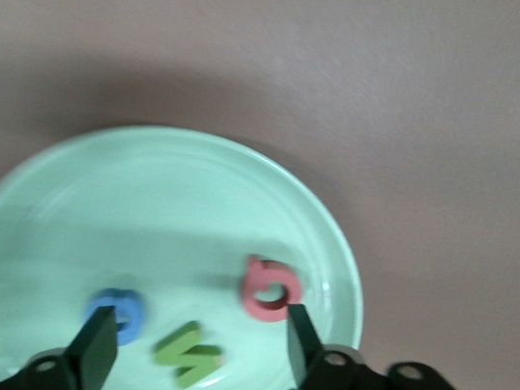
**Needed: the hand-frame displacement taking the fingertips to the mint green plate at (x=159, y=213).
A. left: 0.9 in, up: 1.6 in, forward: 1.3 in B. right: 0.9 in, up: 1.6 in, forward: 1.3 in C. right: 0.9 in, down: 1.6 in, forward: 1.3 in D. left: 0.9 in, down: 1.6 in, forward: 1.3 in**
A

